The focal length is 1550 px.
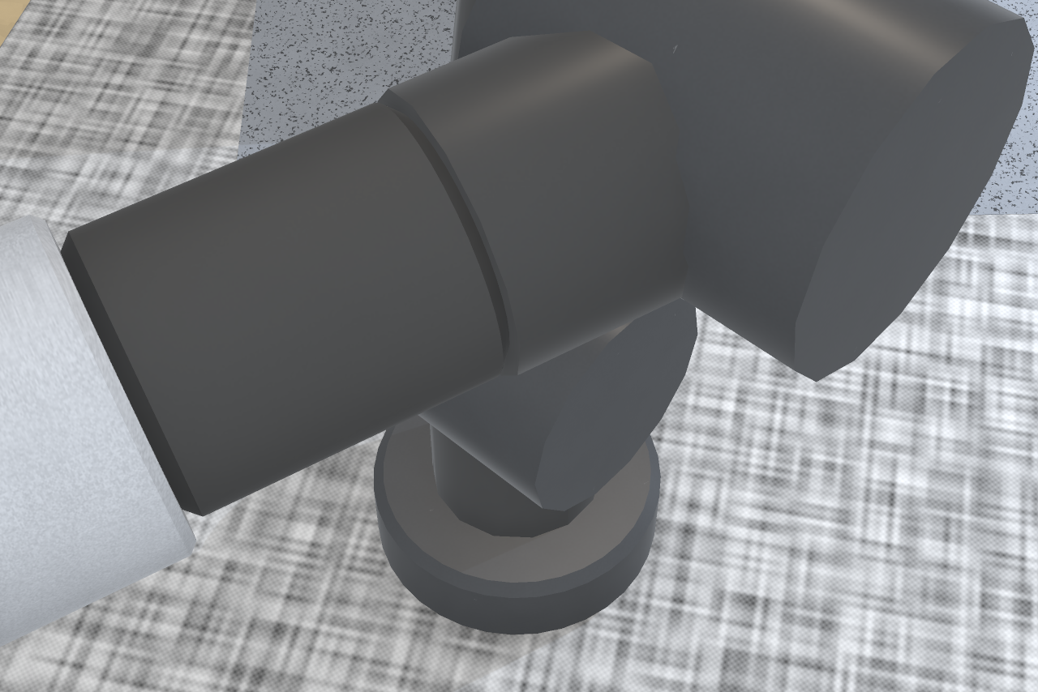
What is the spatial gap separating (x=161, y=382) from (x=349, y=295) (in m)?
0.037

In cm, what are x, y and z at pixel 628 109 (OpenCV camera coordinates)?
(2.1, -4.5, 29.5)

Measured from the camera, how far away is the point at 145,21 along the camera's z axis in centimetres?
80.8

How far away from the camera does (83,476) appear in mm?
267

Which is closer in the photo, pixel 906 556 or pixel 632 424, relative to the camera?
pixel 632 424

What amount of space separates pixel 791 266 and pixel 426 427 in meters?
0.326

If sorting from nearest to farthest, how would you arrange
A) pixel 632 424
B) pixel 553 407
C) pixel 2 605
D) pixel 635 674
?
pixel 2 605 < pixel 553 407 < pixel 632 424 < pixel 635 674

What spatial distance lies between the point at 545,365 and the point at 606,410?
3.5 centimetres

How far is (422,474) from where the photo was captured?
1.922 feet

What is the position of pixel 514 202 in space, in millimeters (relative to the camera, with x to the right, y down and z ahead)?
(-1, -27, 288)

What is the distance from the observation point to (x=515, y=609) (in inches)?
22.19

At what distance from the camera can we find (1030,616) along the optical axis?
23.15 inches

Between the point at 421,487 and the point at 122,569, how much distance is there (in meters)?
0.301

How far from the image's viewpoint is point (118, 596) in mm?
592

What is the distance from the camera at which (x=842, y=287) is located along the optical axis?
12.01 inches

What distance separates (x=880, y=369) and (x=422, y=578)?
8.84 inches

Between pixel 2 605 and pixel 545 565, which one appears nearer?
pixel 2 605

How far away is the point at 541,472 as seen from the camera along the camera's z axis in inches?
19.20

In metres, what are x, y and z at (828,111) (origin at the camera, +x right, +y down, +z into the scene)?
(0.056, -0.043, 0.282)

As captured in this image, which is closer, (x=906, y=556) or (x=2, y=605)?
(x=2, y=605)

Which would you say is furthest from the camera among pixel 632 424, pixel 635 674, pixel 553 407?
pixel 635 674

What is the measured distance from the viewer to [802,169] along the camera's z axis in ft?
0.930

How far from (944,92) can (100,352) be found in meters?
0.160
